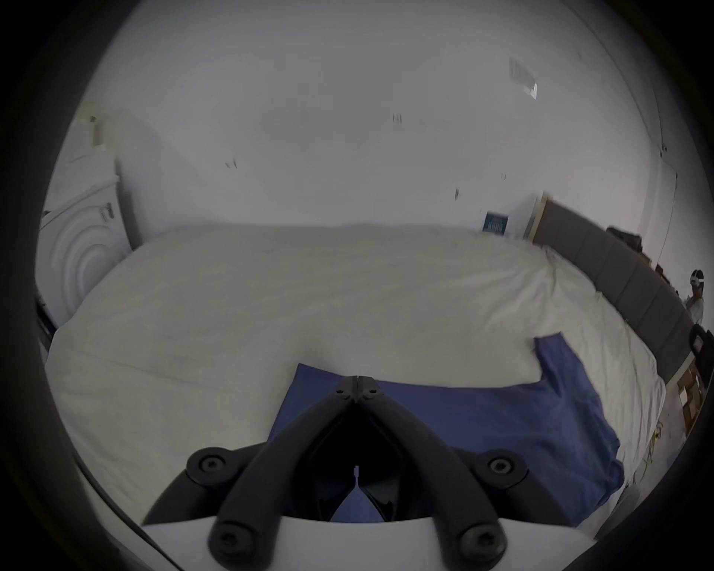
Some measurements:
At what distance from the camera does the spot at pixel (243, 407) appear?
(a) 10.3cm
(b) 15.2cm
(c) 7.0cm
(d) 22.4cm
d

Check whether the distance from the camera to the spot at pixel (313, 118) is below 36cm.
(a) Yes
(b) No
b

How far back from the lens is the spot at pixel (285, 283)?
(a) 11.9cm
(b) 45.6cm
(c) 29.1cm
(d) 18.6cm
b

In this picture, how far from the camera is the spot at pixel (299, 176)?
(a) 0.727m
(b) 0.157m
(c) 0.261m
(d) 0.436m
a

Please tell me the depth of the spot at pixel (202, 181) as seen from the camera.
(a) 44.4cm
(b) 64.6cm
b

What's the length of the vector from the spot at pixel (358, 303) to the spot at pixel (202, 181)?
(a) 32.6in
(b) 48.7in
a

